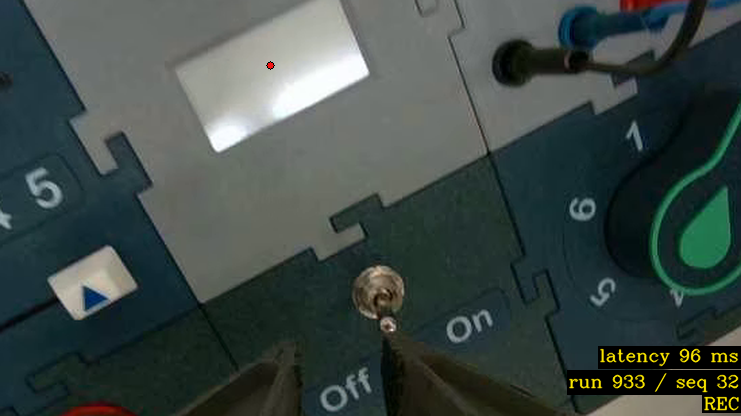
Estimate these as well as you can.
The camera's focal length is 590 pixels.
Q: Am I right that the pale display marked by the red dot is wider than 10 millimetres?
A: Yes
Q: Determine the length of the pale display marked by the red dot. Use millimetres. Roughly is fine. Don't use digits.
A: Forty-nine millimetres
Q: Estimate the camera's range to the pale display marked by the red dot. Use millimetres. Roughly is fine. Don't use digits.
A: One hundred fifty-nine millimetres
